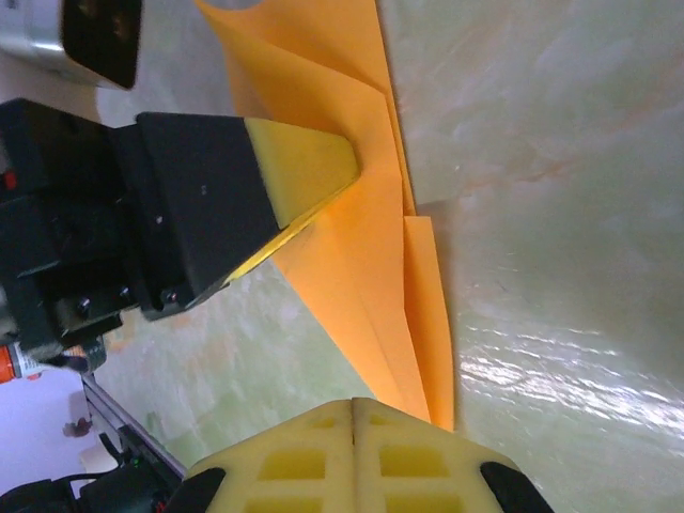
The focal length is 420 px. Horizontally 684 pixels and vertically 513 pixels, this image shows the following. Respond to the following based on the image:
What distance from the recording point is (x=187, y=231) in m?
0.126

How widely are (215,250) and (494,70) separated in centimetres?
9.4

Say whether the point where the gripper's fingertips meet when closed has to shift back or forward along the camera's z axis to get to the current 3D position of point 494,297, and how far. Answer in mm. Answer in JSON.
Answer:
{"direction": "forward", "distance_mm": 31}

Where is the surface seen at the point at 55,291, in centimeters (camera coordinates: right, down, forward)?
(-7.8, 0.9, 11.1)

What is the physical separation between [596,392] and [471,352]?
3.6 centimetres

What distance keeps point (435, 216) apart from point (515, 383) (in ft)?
0.185

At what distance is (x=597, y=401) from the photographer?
108 mm

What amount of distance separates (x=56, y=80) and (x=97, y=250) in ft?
0.231

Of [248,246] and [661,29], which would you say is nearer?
[661,29]

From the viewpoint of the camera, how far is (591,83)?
9.6cm

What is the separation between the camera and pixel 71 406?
66.3 cm

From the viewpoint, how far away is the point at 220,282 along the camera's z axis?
0.439 ft

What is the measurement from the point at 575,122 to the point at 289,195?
0.079m

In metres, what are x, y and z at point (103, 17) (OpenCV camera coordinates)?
(-0.085, -0.084, 0.145)

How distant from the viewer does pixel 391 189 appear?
0.457 feet

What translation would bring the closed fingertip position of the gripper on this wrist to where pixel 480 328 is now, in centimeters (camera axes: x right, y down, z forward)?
(4.0, -1.4, 3.7)

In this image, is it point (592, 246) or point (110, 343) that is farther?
point (110, 343)

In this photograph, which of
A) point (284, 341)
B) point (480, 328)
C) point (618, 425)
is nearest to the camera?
point (618, 425)

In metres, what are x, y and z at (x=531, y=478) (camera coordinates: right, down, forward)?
(0.057, 0.068, 0.126)

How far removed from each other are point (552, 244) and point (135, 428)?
0.519 m

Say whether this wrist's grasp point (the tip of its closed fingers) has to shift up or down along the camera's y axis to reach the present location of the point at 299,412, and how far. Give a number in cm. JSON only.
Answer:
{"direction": "down", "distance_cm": 4.3}

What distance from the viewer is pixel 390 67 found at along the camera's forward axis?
13.5 centimetres

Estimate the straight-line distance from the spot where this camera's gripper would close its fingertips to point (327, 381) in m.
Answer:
0.101

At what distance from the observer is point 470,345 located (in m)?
0.133

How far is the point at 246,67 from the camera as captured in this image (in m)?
0.186

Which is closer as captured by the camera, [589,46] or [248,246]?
[589,46]

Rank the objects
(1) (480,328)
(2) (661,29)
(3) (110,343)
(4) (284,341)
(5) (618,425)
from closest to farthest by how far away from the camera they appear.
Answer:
(2) (661,29), (5) (618,425), (1) (480,328), (4) (284,341), (3) (110,343)
